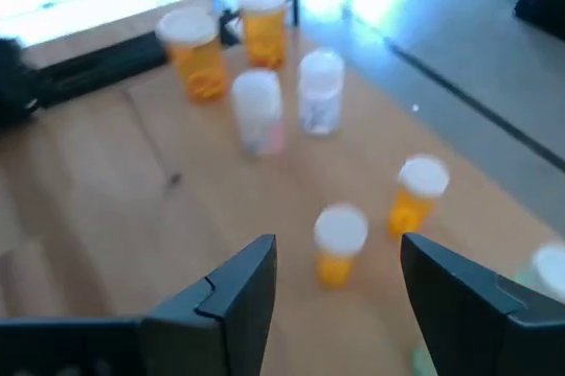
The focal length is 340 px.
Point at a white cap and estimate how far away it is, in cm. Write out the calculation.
Position in the image: (341, 225)
Edge pixels: (318, 219), (365, 240)
Size in the image = √((365 - 318)² + (240 - 219)²) = 51 px
True size ≈ 2.6 cm
Distance from the camera = focal length × true size / size in the image = 340 × 2.6 / 51 = 17.3 cm
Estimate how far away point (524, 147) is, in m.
1.646
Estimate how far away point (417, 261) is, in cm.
9.2
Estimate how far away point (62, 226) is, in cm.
39.4
